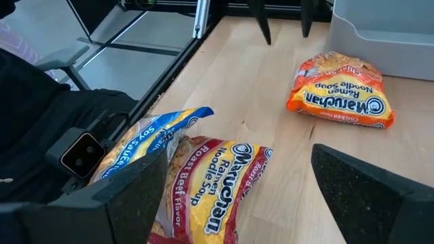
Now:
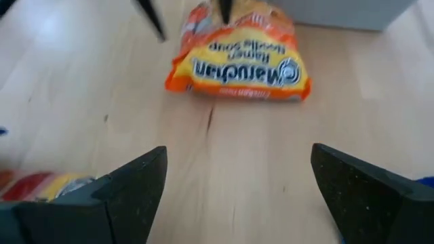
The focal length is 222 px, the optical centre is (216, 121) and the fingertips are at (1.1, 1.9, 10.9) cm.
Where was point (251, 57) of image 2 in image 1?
[345, 93]
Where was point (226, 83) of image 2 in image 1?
[326, 107]
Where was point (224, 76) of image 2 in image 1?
[325, 103]
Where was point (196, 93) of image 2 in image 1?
[304, 113]
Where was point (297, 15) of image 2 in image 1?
[385, 69]
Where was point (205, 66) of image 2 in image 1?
[312, 96]
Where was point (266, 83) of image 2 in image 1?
[356, 111]
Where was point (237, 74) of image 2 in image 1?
[334, 103]
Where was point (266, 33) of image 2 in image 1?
[357, 79]
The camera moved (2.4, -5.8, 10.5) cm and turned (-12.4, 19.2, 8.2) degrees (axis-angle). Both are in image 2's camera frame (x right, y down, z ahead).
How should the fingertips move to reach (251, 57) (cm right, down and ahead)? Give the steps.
In image 1: (345, 93)
Lens distortion: small
Corrected for the turn = (345, 93) rotated by (12.4, -19.2, -8.2) degrees = (255, 36)
Disparity in y = 36 - 57 = -21 px
Pixels from centre = 36 - 121 = -85 px
Depth = (focal length · move down - pixels from centre · move ahead) / disparity = (222 · (-5.8) - (-85) · 10.5) / (-21) = (-1287.6 - (-892.5)) / (-21) = -395.1 / (-21) = 18.8 cm
Right of the camera = (x - centre x) · depth / focal length = (251 - 216) · 18.8 / 222 = 3.0 cm
Down from the camera = (y - centre y) · depth / focal length = (57 - 121) · 18.8 / 222 = -5.4 cm
From the fingertips = (right, down, depth) - fingertips = (3.0, -5.4, 18.8) - (1.1, 1.9, 10.9) = (1.9, -7.3, 7.9) cm
Is that point where the fingertips would close? no
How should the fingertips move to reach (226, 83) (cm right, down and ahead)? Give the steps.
In image 1: (326, 107)
Lens distortion: small
Corrected for the turn = (326, 107) rotated by (12.4, -19.2, -8.2) degrees = (240, 51)
Disparity in y = 51 - 83 = -32 px
Pixels from centre = 51 - 121 = -70 px
Depth = (focal length · move down - pixels from centre · move ahead) / disparity = (222 · (-5.8) - (-70) · 10.5) / (-32) = (-1287.6 - (-735)) / (-32) = -552.6 / (-32) = 17.3 cm
Right of the camera = (x - centre x) · depth / focal length = (226 - 216) · 17.3 / 222 = 0.8 cm
Down from the camera = (y - centre y) · depth / focal length = (83 - 121) · 17.3 / 222 = -3.0 cm
From the fingertips = (right, down, depth) - fingertips = (0.8, -3.0, 17.3) - (1.1, 1.9, 10.9) = (-0.3, -4.9, 6.4) cm
Is that point where the fingertips would close? no
